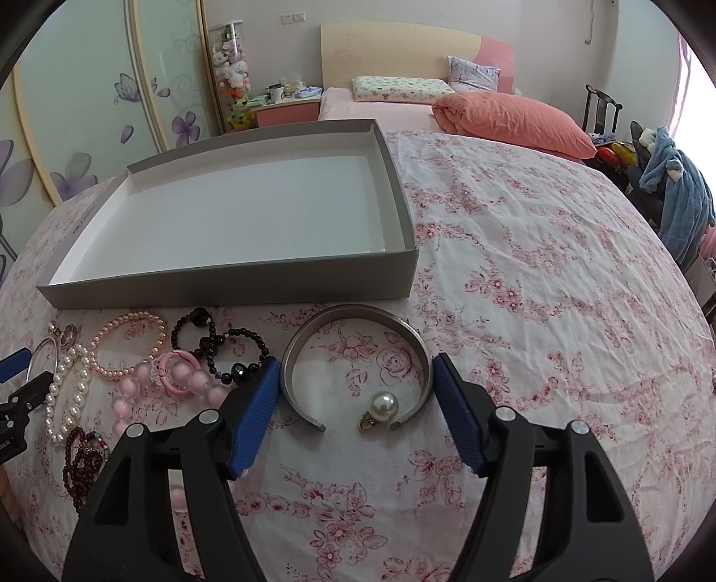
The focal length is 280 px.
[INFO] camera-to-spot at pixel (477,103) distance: 83.4 cm.
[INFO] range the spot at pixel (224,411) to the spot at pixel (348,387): 5.8 cm.
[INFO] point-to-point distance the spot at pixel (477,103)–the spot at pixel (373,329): 113.1 cm.
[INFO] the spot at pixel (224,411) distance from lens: 7.6 cm.
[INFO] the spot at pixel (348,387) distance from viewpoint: 11.9 cm.
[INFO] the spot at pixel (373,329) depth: 13.7 cm.
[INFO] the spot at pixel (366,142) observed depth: 25.6 cm.
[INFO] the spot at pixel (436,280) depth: 15.6 cm.
